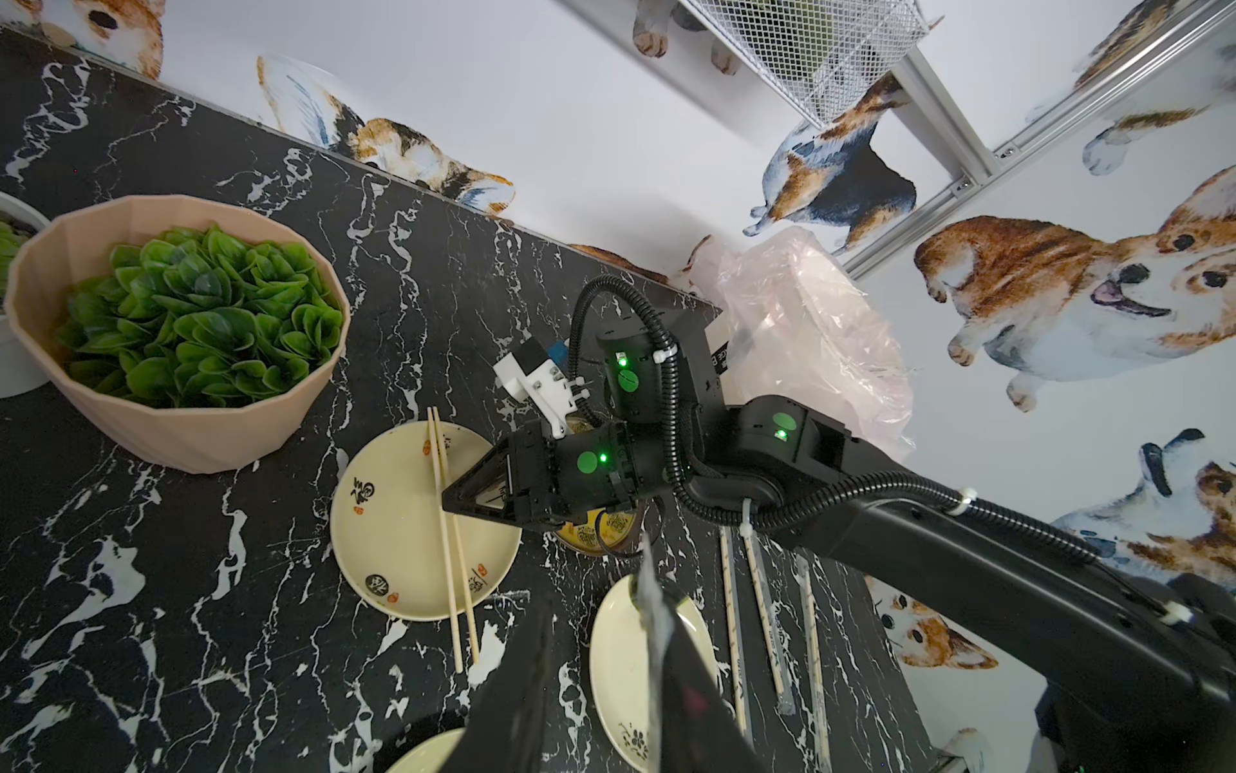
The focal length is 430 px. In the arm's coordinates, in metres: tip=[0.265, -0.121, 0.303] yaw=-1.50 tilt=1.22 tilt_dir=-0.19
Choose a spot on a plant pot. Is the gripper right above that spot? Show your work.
Plant pot: pixel (187, 438)
Spot straight below the gripper: (349, 698)
Gap right in the image ≈ -0.127 m
Gap up in the image ≈ 0.097 m
Image right, in the arm's axes = (cos(yaw), sin(yaw)) = (cos(-1.50), sin(-1.50)) = (0.071, -0.997)
Image up, in the arm's axes = (-sin(yaw), cos(yaw)) = (0.997, 0.071)
Move = gap right × image right + gap up × image up = -0.127 × (0.071, -0.997) + 0.097 × (0.997, 0.071) = (0.088, 0.134) m
Goal = tip + move = (0.265, -0.121) + (0.088, 0.134) = (0.353, 0.013) m
Distance to move = √(0.088² + 0.134²) = 0.160 m
Lined up (within 0.02 m)? 0.160 ≥ 0.02, so no
